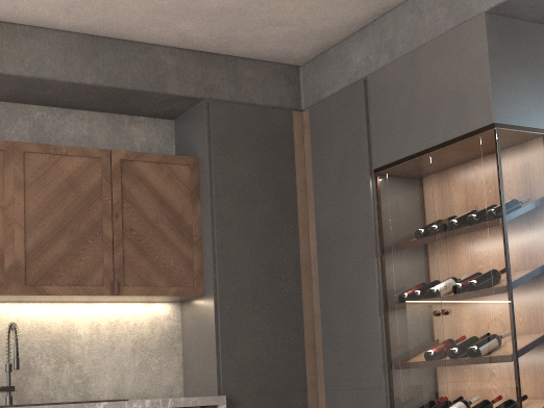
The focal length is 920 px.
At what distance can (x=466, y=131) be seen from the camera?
4.61 meters

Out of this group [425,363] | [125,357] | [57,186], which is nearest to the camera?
[425,363]

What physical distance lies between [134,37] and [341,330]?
2111mm

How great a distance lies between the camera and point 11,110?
5.56 metres

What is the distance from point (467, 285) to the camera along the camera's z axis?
4548 mm

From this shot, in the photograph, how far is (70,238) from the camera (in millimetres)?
5225

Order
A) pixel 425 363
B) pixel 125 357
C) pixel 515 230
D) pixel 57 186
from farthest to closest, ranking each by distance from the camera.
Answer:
1. pixel 125 357
2. pixel 57 186
3. pixel 425 363
4. pixel 515 230

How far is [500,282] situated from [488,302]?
5.0 inches

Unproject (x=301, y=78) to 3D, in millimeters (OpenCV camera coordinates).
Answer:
(194, -815, 6051)

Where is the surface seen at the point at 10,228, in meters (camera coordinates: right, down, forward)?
(-1.43, 0.14, 5.07)

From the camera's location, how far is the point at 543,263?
443 cm

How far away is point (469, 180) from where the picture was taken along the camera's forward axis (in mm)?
4585

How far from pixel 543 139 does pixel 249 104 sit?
6.42 feet

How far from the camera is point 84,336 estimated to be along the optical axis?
18.1ft

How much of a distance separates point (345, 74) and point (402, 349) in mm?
1715

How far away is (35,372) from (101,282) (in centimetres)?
66

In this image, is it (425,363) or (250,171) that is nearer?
(425,363)

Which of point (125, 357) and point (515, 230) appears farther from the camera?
point (125, 357)

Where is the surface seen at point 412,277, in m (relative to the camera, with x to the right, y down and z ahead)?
(0.76, 0.40, 4.94)

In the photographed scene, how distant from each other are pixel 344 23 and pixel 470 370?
2149mm

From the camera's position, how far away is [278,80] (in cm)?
596

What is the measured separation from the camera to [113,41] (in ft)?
17.9
